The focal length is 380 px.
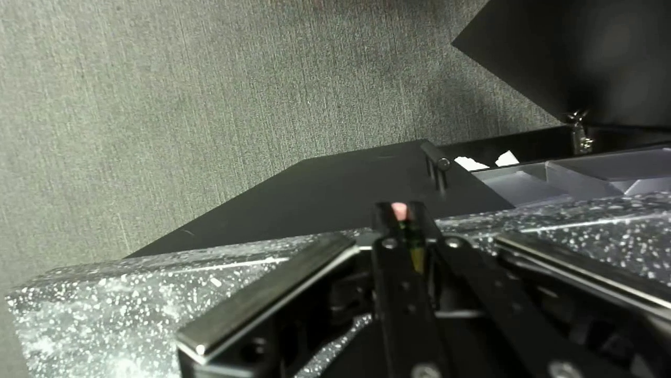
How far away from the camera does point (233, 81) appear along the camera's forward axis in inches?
41.55

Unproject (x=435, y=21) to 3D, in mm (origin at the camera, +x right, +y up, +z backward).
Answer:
(252, 417, -960)

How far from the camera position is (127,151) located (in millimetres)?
1134

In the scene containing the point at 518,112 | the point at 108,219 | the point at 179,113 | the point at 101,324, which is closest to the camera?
the point at 101,324

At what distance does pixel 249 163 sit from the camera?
3.599 feet

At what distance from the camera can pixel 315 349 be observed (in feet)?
0.37

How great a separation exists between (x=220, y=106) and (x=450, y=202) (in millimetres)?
898

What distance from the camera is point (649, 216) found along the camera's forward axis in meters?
0.17

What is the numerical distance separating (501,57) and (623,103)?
221 millimetres

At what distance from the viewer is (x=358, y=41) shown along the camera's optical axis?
994mm

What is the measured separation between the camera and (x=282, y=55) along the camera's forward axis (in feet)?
3.36

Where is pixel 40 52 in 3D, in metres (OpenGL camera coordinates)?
(-0.865, 0.402, -1.132)

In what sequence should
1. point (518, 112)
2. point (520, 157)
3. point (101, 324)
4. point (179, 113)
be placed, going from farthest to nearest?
point (179, 113) > point (518, 112) > point (520, 157) > point (101, 324)

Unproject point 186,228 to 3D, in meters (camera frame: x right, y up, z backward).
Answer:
(-0.151, -0.040, -0.392)

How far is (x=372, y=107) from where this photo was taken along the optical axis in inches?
40.14

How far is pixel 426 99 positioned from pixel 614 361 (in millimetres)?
957

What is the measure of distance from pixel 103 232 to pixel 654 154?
1346mm

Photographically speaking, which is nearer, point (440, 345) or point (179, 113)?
point (440, 345)

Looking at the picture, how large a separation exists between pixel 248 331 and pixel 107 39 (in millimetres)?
1267

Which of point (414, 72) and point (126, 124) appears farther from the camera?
point (126, 124)

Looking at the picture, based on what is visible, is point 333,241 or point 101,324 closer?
point 333,241

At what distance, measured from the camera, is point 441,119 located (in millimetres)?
1000

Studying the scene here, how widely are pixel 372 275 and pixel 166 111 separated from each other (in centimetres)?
112.1
